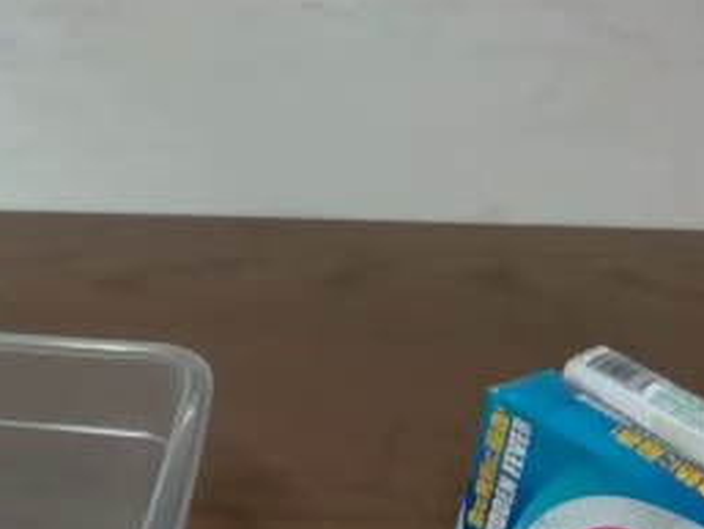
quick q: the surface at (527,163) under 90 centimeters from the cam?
yes
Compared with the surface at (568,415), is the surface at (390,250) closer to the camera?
no
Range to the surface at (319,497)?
36.5 centimeters
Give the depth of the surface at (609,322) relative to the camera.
51.3 centimeters
